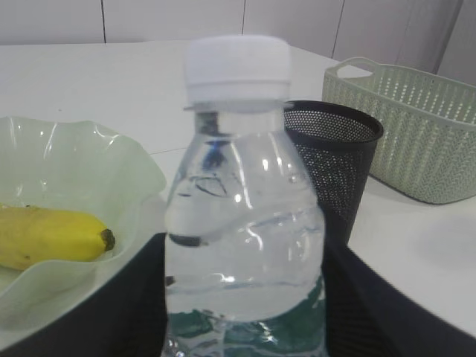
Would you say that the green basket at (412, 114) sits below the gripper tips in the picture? No.
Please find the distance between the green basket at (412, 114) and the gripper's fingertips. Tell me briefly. Approximately 10.9 in.
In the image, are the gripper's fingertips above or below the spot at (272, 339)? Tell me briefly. The gripper's fingertips appear above the spot at (272, 339) in the image.
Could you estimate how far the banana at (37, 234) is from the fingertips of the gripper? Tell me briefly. Estimated at 6.1 in.
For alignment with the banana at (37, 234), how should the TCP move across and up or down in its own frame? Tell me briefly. Shift 4.8 in left and 1.7 in down.
